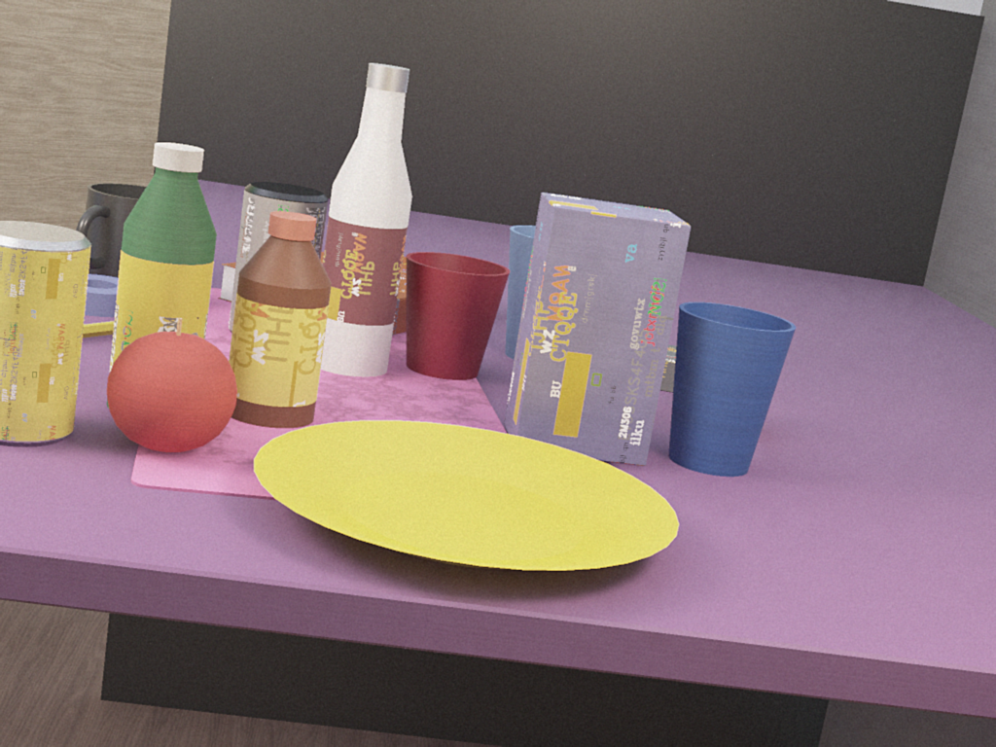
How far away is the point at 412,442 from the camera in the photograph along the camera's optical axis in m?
0.946

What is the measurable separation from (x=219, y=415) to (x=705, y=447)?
0.342 m

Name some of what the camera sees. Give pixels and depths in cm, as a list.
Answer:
- bottle (280,327): 95.8 cm
- box (595,327): 99.4 cm

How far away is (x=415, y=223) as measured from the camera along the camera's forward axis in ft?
6.380

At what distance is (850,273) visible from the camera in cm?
210.1

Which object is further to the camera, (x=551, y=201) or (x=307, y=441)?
(x=551, y=201)

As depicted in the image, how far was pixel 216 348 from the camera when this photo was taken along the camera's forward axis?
0.893m

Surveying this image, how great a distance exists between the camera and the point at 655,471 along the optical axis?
3.355 feet

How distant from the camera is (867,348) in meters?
1.585

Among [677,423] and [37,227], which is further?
[677,423]

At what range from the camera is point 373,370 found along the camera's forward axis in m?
1.141

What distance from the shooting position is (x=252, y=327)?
961mm

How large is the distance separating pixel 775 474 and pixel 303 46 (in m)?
1.144

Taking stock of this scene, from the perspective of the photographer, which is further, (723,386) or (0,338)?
(723,386)

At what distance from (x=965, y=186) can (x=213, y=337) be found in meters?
1.208

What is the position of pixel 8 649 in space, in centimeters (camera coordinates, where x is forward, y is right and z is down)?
(230.7, -75.6, 42.5)

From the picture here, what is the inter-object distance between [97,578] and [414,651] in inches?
59.42

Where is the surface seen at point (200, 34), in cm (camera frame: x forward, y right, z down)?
(197.1, -39.2, -44.7)
